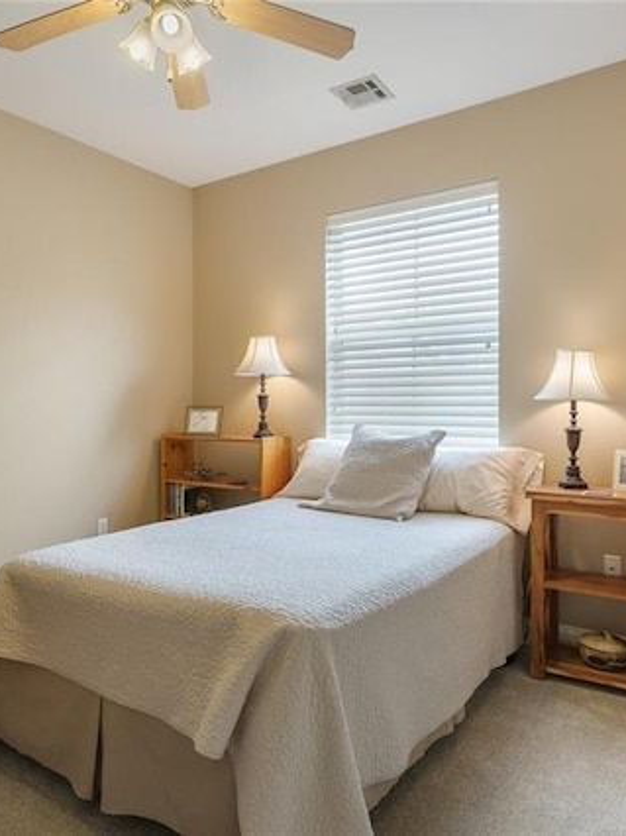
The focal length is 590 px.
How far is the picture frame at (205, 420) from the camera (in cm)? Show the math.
Edges: (185, 420), (221, 420)
Actual size ≈ 24.6 cm
Size in the image = 221 - 185 = 36 px
Distance = focal length × actual size / size in the image = 590 × 24.6 / 36 = 403.2 cm
